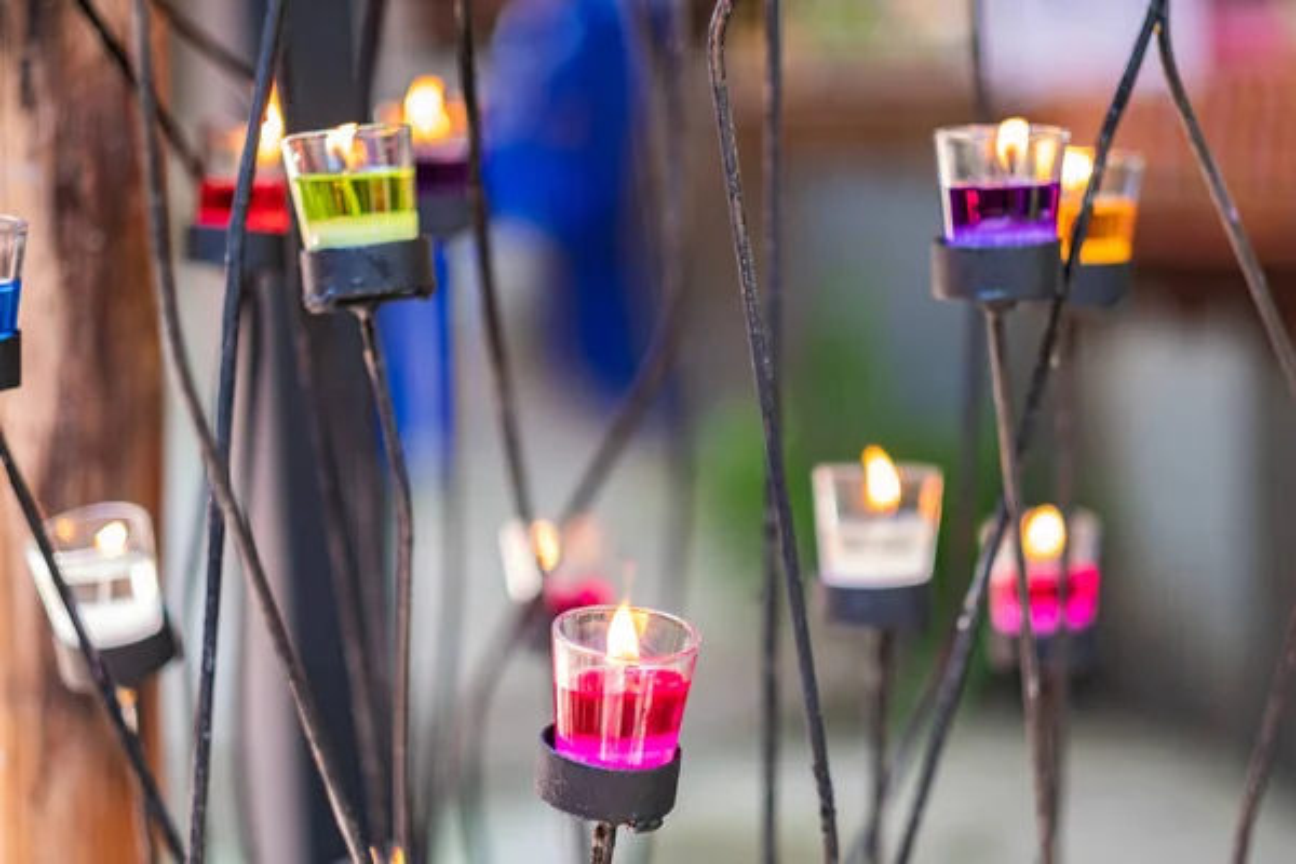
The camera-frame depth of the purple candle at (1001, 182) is 94.6cm.
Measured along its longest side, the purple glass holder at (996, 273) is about 5.1cm.
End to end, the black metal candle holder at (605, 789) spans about 5.0cm.
